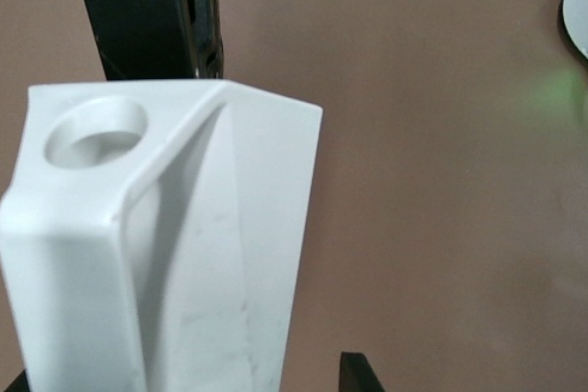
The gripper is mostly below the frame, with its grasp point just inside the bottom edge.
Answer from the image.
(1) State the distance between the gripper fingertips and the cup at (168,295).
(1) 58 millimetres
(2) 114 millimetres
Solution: (1)
